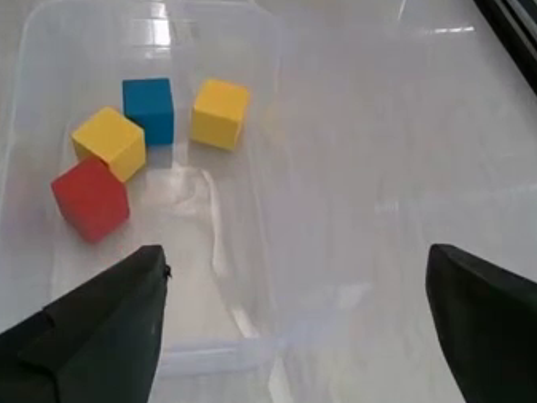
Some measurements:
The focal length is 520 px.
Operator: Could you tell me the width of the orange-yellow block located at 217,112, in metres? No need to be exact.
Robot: Around 0.03 m across.
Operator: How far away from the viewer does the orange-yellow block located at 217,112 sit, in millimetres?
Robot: It's about 317 mm away.
